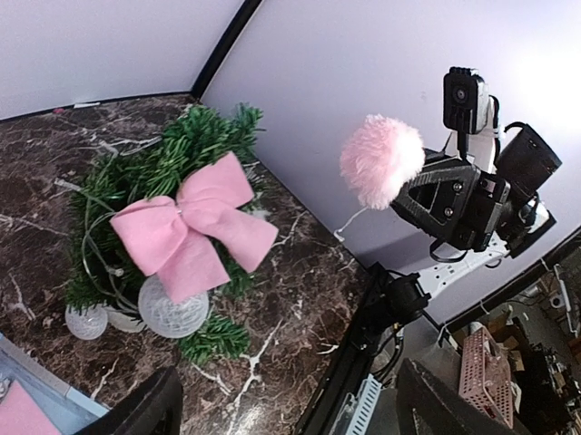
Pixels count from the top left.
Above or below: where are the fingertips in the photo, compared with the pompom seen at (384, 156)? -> below
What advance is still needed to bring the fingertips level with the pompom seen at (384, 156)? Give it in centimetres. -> 11.7
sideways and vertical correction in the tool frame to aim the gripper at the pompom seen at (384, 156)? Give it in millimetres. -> right: 58, then up: 49
